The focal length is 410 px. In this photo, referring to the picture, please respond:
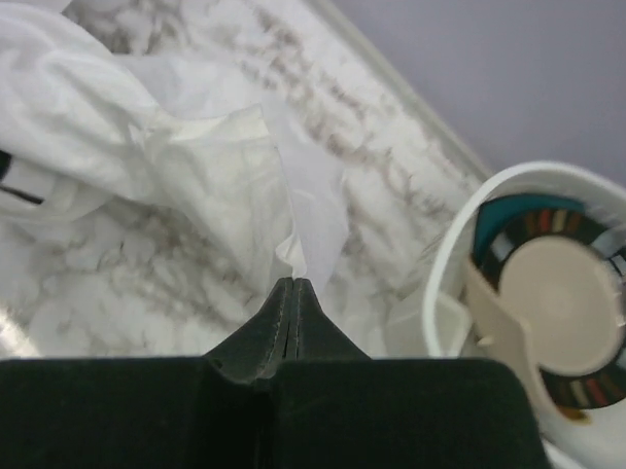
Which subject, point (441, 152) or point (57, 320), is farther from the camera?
point (441, 152)

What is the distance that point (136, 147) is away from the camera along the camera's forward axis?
302mm

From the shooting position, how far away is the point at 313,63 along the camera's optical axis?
0.63 meters

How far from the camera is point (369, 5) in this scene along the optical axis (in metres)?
0.62

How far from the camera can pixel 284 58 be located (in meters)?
0.62

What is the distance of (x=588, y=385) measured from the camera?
433 mm

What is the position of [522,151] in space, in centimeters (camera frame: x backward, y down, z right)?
(-59.8, -12.3, 31.2)

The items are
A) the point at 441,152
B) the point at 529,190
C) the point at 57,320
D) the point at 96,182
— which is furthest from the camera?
the point at 441,152

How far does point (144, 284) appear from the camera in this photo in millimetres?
478

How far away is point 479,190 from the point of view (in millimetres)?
434

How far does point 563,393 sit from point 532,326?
7.3 centimetres

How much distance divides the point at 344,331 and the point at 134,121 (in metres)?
0.35

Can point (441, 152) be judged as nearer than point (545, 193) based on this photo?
No

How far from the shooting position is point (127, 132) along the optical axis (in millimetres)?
302

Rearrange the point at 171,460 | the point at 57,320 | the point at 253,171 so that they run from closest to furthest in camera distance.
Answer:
the point at 171,460 → the point at 253,171 → the point at 57,320

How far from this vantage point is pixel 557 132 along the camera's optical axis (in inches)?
21.32

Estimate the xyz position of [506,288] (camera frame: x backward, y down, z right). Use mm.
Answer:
(-455, 61, 218)

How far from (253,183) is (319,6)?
53.6 cm

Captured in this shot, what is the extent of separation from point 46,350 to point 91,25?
44.1 cm

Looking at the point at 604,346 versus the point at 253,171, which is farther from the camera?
the point at 604,346

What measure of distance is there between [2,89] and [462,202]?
0.56 m

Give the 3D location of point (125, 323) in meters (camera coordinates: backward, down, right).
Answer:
(-0.460, 0.102, -0.216)

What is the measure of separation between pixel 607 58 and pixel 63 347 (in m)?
0.69
